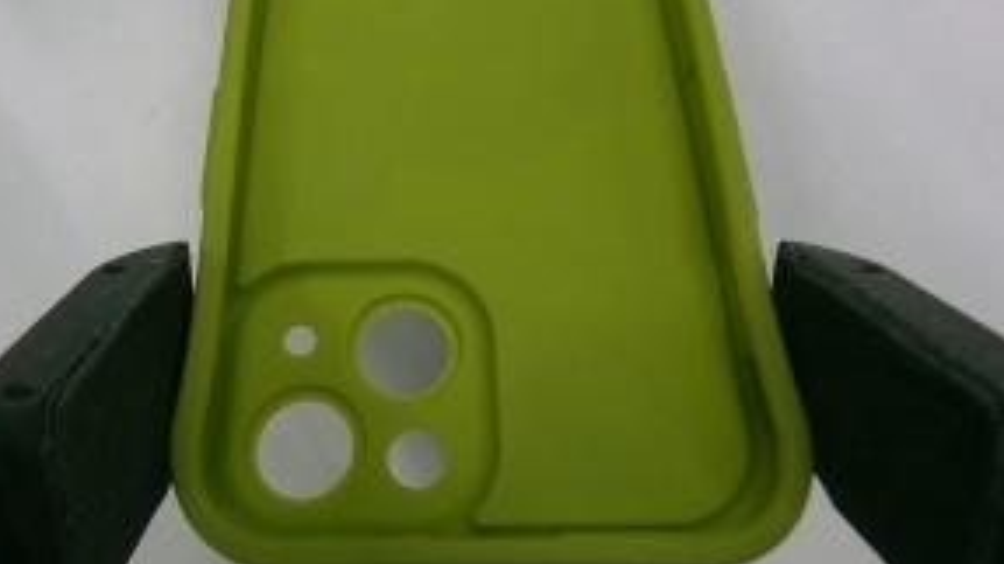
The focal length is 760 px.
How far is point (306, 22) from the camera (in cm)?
11.1
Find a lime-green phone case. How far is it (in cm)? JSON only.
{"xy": [474, 162], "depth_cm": 9.9}
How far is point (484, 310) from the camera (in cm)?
9.1
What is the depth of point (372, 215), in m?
0.096
